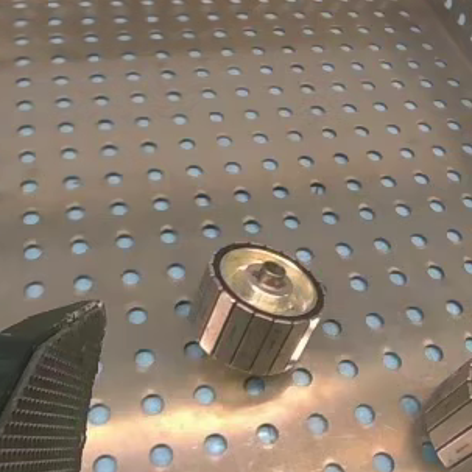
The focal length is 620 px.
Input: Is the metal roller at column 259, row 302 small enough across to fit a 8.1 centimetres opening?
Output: yes
